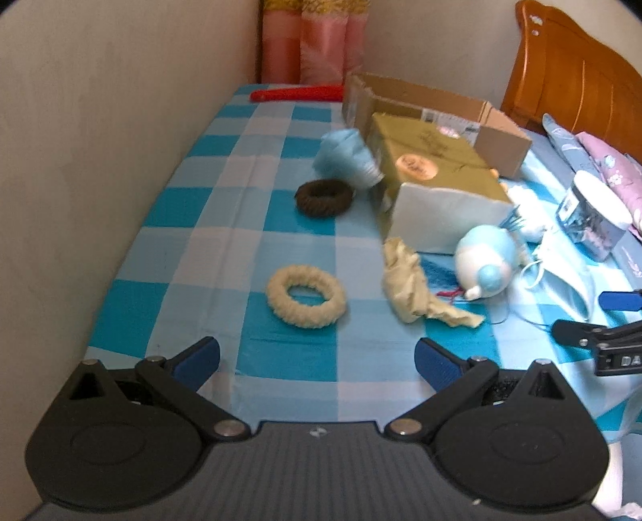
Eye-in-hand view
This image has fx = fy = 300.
Tell me how far into the scene the blue-white plush near (x=487, y=266) sits, measured from the camera. I need it in centimetres. Number only.
=> 16.8
Determine whether the crumpled yellow cloth near (x=413, y=292) is positioned at a distance of less than 42 cm from the camera.
=> Yes
Less than 48 cm from the camera: is that where the light blue pouch near (x=346, y=158) is?
=> Yes
Compute the depth of the spot at (x=109, y=106) in camera coordinates. I need it in centimetres. Number only.
=> 14.5
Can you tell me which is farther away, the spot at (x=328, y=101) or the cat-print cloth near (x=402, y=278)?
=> Can't see any cat-print cloth
Camera-wise, the spot at (x=204, y=213) or the spot at (x=246, y=285), which is closer?
=> spot at (x=246, y=285)
